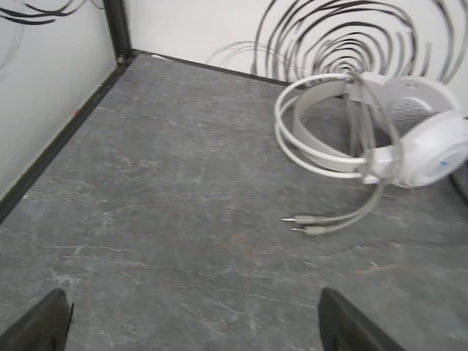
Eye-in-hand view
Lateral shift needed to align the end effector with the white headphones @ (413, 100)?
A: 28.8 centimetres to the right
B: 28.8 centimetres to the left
A
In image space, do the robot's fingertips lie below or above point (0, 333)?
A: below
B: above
B
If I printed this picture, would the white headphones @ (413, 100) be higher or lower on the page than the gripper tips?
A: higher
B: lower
A
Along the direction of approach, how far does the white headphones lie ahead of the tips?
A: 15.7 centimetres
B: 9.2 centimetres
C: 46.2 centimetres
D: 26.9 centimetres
D
